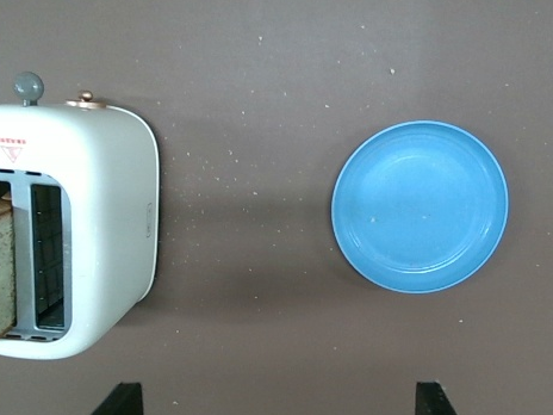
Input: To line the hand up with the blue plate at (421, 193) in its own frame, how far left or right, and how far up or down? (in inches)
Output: Right by 5.4 inches / up by 2.2 inches.
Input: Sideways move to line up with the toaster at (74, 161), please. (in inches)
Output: Left by 7.1 inches.
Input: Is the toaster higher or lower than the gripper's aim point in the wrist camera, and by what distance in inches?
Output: Up by 3.5 inches.
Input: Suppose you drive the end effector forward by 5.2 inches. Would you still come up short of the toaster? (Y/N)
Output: Y.
